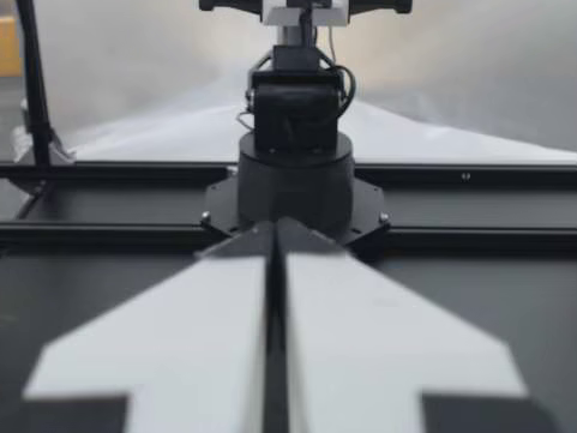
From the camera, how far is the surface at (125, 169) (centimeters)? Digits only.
96.1

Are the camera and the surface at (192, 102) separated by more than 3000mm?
no

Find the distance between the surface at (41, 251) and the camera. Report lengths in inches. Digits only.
30.7

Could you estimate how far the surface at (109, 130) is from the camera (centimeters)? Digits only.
109.2

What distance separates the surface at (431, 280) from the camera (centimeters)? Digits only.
72.5

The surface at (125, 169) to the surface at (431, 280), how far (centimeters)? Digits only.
43.1

